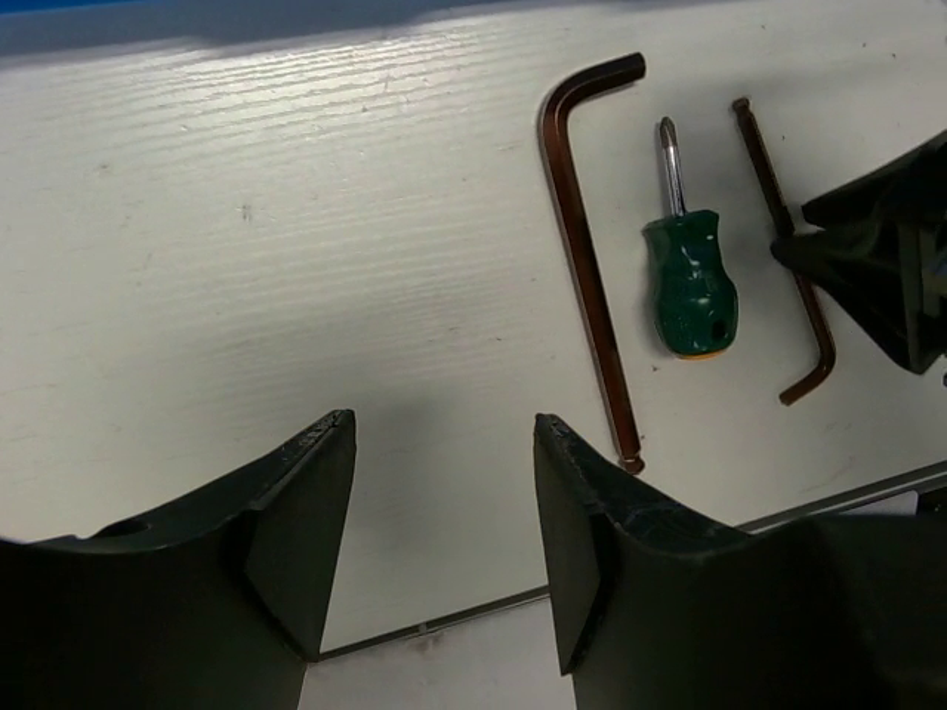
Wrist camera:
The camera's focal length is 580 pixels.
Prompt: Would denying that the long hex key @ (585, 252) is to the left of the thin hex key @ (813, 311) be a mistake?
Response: yes

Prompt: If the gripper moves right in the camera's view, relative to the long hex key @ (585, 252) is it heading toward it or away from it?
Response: toward it

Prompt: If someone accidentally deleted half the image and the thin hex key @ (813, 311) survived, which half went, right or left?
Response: left

